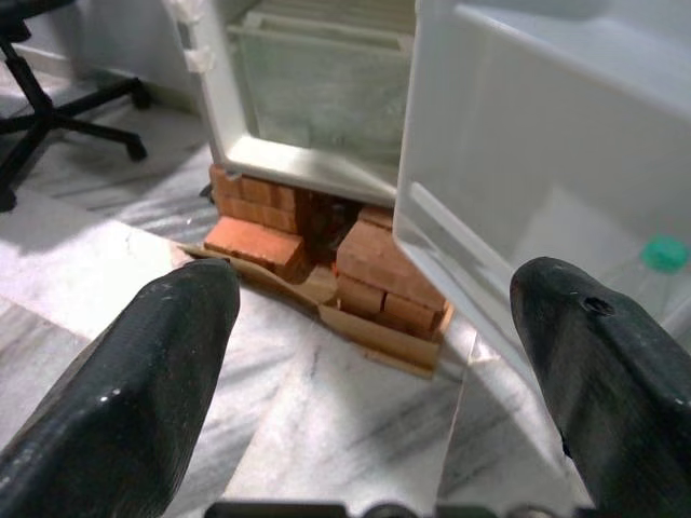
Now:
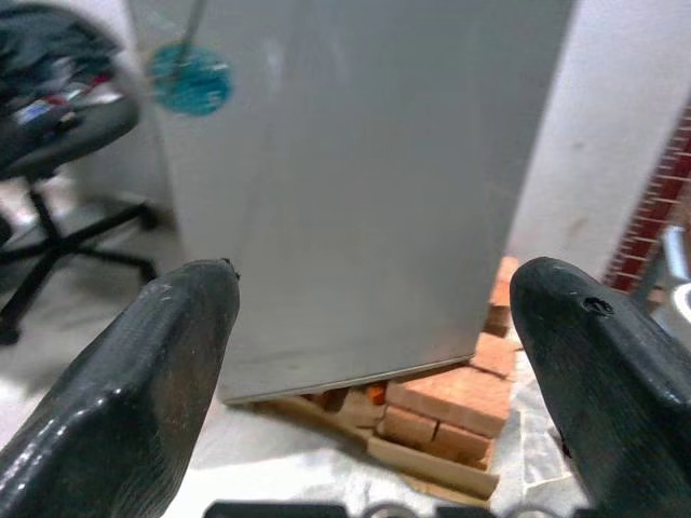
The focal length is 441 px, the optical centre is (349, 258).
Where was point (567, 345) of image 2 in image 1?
on the gripper
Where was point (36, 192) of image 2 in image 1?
[13, 59]
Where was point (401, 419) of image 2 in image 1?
[351, 289]
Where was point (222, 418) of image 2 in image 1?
hidden
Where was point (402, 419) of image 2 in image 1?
[352, 289]
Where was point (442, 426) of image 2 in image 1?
[388, 297]
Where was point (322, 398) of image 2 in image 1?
[284, 270]
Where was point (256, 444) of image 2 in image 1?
hidden
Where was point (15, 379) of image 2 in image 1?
[10, 241]
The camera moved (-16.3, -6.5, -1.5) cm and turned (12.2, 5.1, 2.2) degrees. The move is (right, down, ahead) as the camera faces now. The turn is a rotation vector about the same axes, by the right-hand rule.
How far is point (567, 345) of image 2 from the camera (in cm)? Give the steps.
Match in image 1: it moves with the camera, so can't triangulate
Estimated depth ≈ 7.9 cm
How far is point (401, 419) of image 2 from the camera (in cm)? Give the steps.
Match in image 1: (351, 289)
Lens distortion: small
With the camera's turn undone = (351, 289) rotated by (-12.2, -5.1, -2.2) degrees = (314, 387)
Disparity in x = 314 - 401 = -87 px
Pixels from centre = 314 - 349 = -35 px
Depth = (focal length · move right - pixels from centre · move ahead) / disparity = (441 · (-16.3) - (-35) · (-1.5)) / (-87) = (-7188.3 - 52.5) / (-87) = -7240.8 / (-87) = 83.2 cm
